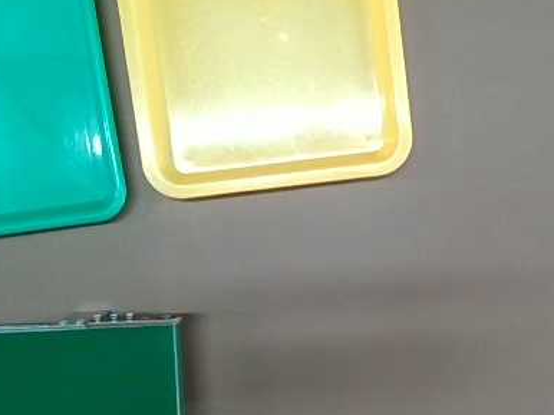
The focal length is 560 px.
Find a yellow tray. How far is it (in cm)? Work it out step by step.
Position in the image: (260, 15)
Opposite edges: (125, 47), (397, 17)
Apparent size = √((397 − 125)² + (47 − 17)²) = 274 px
Physical size ≈ 26.3 cm
Distance from the camera = focal length × physical size / apparent size = 560 × 26.3 / 274 = 53.8 cm
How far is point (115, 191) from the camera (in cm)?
54.4
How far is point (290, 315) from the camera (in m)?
0.58
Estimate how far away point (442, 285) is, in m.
0.59
